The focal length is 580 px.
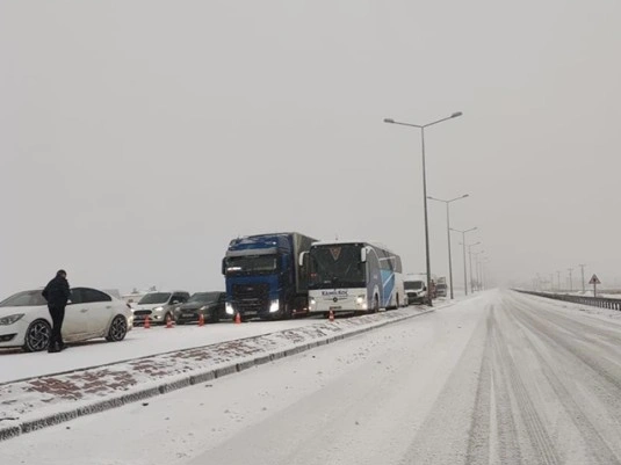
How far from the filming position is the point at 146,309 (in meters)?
28.5

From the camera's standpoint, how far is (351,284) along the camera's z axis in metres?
26.7

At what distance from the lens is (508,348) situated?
13.2 m

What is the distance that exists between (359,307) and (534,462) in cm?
2204

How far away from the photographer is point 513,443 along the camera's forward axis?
16.9 ft

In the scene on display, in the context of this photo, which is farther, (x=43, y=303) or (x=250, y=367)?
(x=43, y=303)

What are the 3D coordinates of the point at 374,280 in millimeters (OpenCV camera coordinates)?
(3228, 2403, 29045)

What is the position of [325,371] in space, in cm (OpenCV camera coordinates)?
(27, 250, 1036)

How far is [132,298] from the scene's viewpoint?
37073 millimetres

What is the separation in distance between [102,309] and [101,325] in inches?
16.9

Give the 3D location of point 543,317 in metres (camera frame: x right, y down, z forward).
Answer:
(10.83, 3.93, 26.47)

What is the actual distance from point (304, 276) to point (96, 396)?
71.7ft

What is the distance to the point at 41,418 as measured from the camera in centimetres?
638

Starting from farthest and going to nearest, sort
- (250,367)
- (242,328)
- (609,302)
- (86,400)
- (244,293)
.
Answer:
(609,302) → (244,293) → (242,328) → (250,367) → (86,400)

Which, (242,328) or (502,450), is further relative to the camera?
(242,328)

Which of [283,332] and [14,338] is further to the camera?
[283,332]

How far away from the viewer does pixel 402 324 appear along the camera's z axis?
927 inches

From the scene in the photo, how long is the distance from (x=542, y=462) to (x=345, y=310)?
72.9 feet

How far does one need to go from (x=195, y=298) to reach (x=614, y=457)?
26.5 meters

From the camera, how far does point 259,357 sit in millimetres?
11812

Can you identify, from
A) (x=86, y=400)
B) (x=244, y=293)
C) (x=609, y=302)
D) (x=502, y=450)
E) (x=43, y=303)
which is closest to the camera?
(x=502, y=450)

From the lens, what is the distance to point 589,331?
18115 mm

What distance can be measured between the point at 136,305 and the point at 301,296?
27.5 feet
